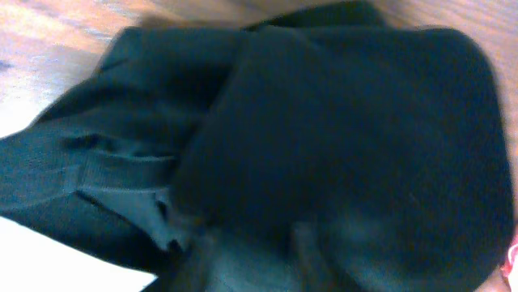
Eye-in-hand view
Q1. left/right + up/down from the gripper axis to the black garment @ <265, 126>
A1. Right by 0.3 cm / up by 3.2 cm.

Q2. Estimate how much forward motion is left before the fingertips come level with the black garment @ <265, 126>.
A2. 3.1 cm.

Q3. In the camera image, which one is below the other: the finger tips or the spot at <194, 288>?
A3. The spot at <194, 288>.

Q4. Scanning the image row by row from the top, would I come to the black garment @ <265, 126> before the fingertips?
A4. Yes.

